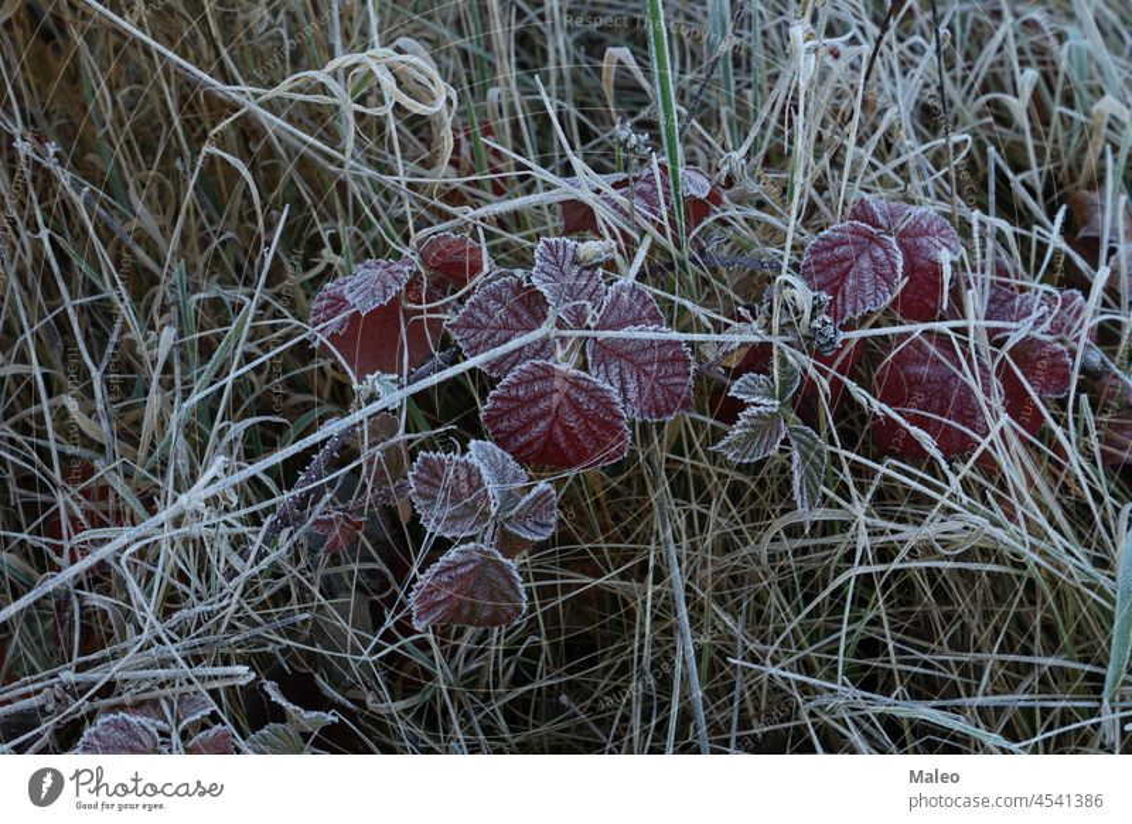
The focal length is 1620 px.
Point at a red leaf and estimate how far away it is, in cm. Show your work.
Position in the image: (556, 416)
Opposite edges: (487, 399), (627, 435)
Size in pixels = √((627 - 487)² + (435 - 399)²) = 145 px
Actual size ≈ 5.0 cm
Distance = focal length × actual size / size in pixels = 1620 × 5.0 / 145 = 55.9 cm
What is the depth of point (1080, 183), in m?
0.708
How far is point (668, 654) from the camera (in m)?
0.612
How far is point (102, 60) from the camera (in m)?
0.678
